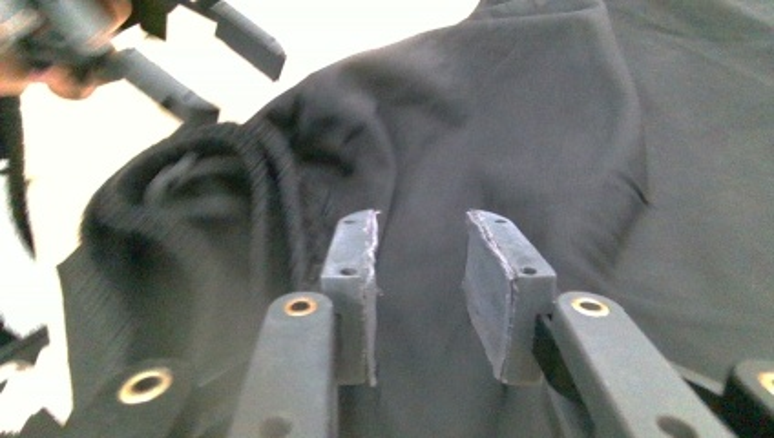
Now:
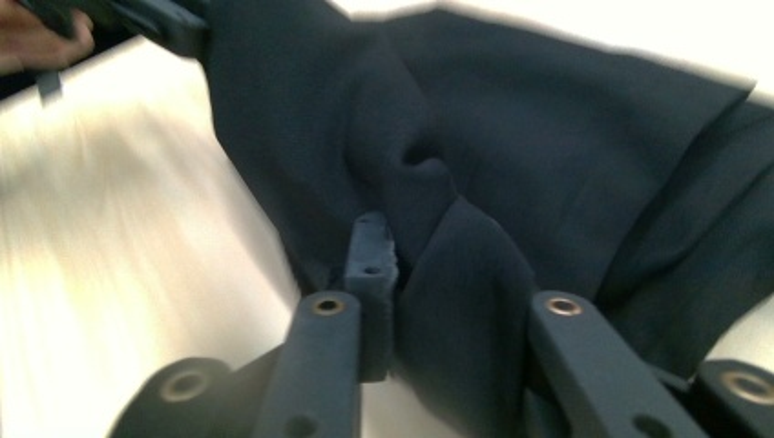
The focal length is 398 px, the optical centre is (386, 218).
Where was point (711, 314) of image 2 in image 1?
out of view
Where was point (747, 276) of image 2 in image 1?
out of view
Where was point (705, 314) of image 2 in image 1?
out of view
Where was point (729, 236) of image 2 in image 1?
out of view
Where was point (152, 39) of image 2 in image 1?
moved
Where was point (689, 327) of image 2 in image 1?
out of view
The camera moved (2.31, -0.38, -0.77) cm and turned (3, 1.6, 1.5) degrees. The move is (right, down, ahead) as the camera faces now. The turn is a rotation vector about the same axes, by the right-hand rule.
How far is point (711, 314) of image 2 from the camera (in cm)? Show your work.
Same point in image 1: out of view, so can't triangulate
Estimated depth ≈ 15.0 cm
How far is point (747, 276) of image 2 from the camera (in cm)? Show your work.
Same point in image 1: out of view, so can't triangulate
Estimated depth ≈ 15.5 cm
